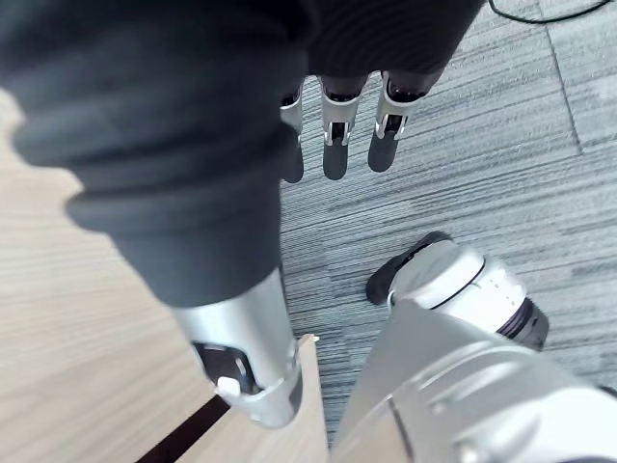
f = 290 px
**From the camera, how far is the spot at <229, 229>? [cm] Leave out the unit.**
5.0

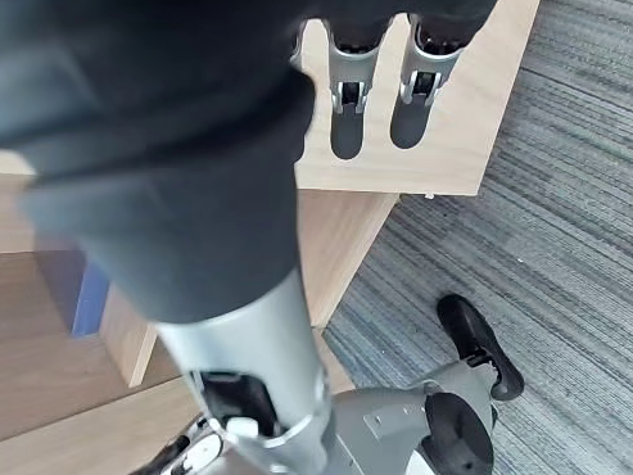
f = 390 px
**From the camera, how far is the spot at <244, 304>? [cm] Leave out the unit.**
11.6

